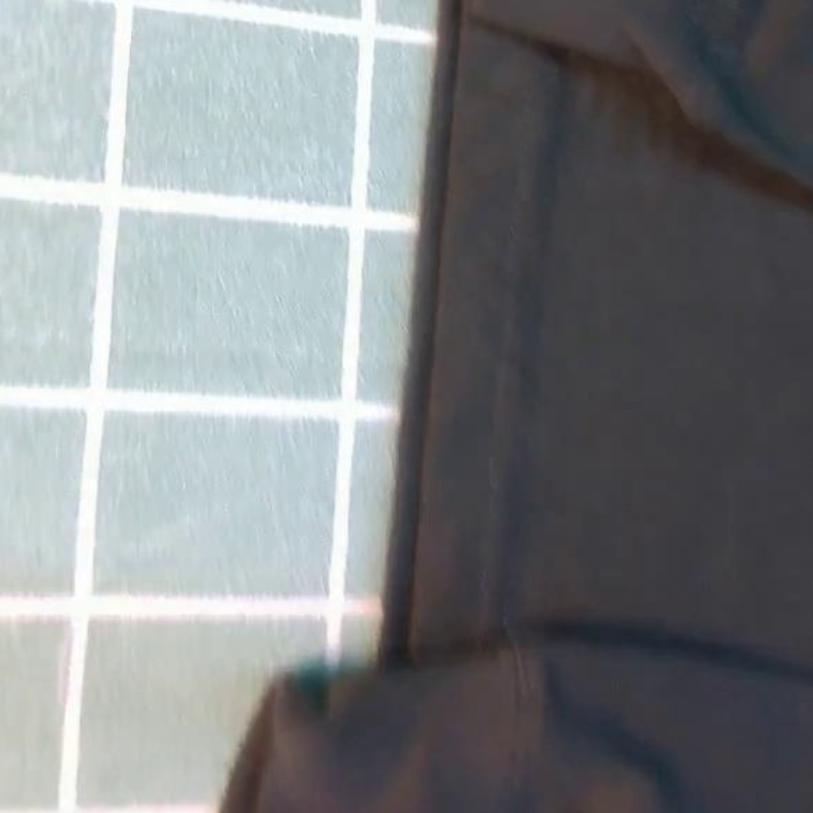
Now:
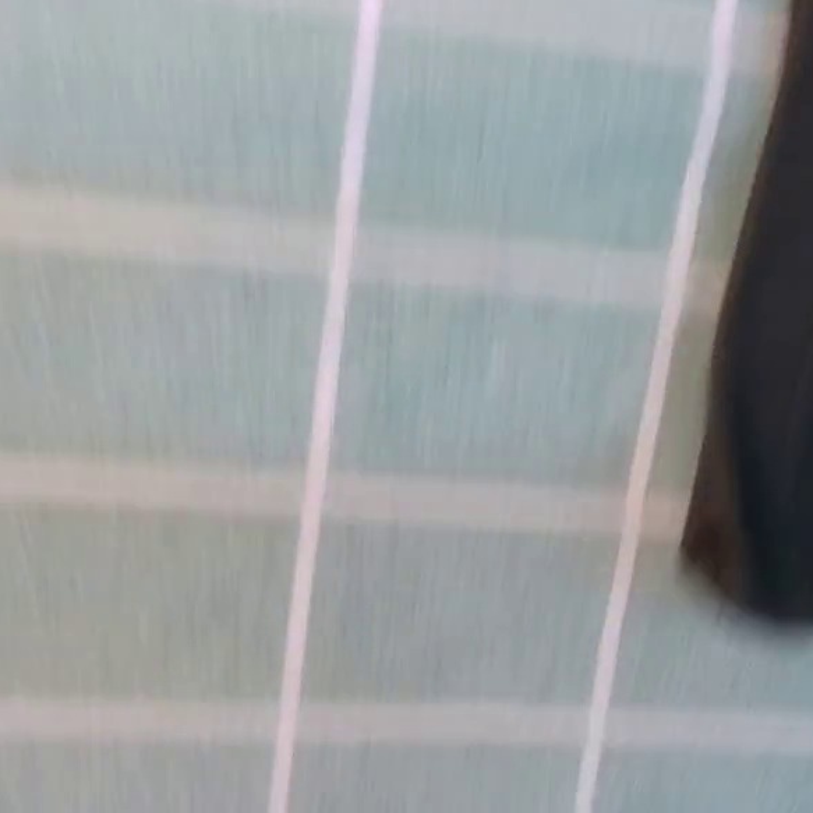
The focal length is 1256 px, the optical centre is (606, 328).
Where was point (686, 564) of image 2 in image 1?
out of view
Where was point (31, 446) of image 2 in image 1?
out of view
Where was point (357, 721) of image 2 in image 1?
out of view
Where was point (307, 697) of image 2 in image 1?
out of view
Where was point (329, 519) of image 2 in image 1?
out of view
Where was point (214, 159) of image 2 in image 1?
out of view
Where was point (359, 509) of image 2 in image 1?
out of view
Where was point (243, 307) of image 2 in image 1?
out of view
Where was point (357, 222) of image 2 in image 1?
out of view
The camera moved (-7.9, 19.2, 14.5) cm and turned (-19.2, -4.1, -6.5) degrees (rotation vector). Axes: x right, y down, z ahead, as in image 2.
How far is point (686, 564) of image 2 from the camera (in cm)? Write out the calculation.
In image 1: out of view, so can't triangulate
Estimated depth: about 20.0 cm
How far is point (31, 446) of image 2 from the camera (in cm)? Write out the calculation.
In image 1: out of view, so can't triangulate
Estimated depth: about 17.3 cm
